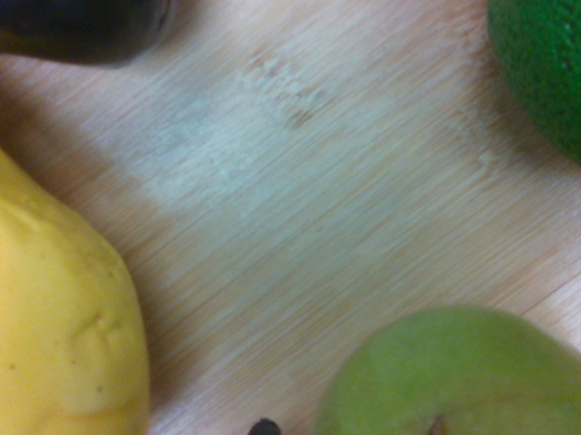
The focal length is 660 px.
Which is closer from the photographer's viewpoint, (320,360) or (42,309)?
(42,309)

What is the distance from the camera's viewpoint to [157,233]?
0.160m

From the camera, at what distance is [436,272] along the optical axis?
163 mm

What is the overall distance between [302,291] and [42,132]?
72 millimetres

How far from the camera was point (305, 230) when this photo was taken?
0.527ft

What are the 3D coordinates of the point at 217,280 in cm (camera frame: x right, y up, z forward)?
(-1.8, -1.5, 16.1)

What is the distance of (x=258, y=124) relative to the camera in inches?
6.19

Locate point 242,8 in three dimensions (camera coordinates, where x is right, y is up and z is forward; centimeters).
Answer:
(-1.1, 4.9, 15.4)

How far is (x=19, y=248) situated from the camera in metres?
0.116

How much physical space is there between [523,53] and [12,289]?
9.9 centimetres

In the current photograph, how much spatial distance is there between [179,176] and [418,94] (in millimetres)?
60

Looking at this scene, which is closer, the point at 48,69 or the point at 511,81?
the point at 511,81

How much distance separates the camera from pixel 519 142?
160 millimetres

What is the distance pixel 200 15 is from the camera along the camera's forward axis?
154 millimetres

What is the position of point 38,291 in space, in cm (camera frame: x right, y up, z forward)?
(-4.3, -1.3, 11.7)

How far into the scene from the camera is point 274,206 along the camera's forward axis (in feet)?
0.524

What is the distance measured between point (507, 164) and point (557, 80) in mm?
46

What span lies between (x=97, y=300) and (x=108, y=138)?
4.6cm

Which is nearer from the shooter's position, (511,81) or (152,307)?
(511,81)

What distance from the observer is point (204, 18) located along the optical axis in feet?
0.505

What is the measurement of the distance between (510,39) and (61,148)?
102mm
